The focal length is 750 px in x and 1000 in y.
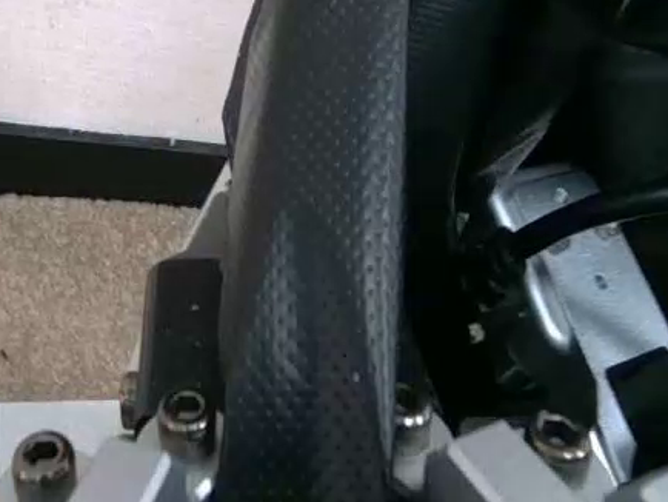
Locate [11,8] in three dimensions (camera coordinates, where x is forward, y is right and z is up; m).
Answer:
(0.513, -0.236, 0.133)

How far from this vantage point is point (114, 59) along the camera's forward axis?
22.30 inches

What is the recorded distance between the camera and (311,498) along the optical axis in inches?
4.05

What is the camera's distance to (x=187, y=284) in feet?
0.427

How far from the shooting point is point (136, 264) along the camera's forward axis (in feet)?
2.007

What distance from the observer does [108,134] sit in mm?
603

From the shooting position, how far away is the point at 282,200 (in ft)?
0.357

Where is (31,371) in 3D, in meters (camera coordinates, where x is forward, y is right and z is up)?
(0.523, -0.220, -0.067)

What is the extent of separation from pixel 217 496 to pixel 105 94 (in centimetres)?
52.1

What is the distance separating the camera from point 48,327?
0.547m

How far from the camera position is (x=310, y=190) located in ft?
0.357

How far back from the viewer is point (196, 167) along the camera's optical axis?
2.103 feet

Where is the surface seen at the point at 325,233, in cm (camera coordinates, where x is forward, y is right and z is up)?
(10.8, -0.2, 0.2)
